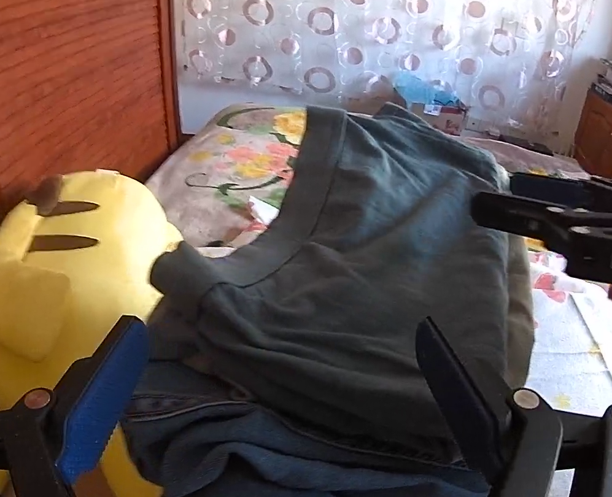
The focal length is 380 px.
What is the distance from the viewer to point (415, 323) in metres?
0.144

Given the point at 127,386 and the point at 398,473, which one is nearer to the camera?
the point at 127,386

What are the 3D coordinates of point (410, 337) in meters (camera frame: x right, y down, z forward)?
(0.040, 0.034, 0.138)

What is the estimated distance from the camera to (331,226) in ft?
0.644

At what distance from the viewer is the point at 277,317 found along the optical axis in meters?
0.144

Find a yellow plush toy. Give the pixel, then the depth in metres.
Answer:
(58, 278), 0.314 metres

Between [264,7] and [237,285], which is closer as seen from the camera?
[237,285]

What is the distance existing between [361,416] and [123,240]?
40.7cm

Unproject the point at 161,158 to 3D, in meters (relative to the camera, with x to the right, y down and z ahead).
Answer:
(-0.403, -0.249, 0.985)

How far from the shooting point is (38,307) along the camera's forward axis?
282 mm

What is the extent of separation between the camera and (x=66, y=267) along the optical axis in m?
0.359

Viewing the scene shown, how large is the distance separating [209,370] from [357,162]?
0.147 metres

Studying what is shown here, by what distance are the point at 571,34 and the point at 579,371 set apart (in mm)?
2045

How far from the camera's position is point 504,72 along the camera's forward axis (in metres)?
1.606

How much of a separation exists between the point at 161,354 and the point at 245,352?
0.145 feet

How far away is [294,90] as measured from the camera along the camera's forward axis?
1.817 meters

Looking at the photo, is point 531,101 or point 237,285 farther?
point 531,101

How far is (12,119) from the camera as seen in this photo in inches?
16.46
